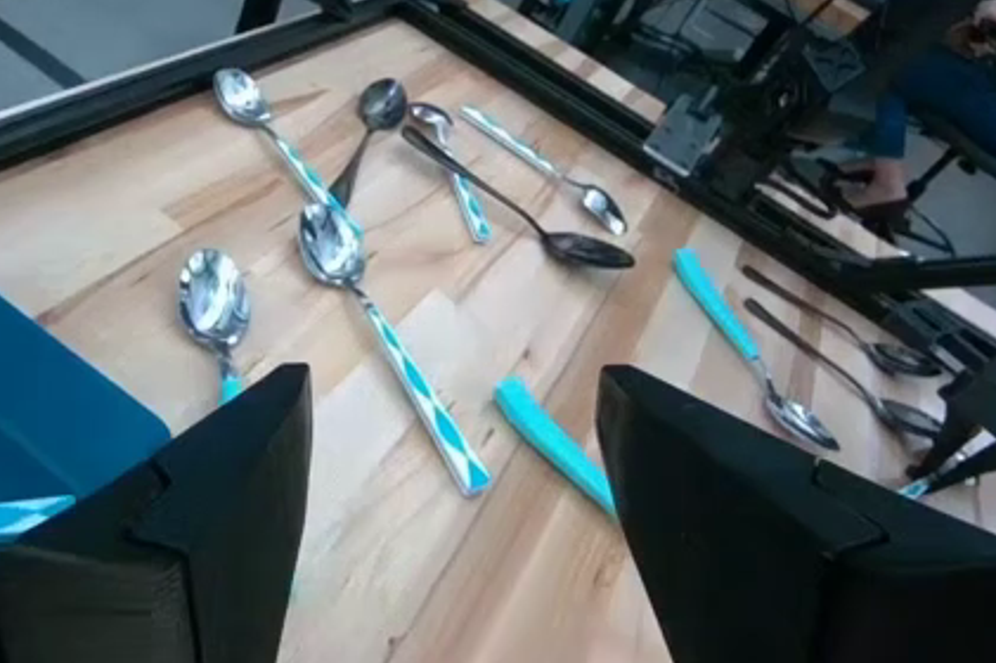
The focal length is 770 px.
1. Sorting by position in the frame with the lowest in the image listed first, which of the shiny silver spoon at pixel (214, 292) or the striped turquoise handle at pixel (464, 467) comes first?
the striped turquoise handle
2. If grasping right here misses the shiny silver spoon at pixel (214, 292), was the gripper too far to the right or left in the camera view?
right
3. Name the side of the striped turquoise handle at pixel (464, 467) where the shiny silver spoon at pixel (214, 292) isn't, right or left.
right
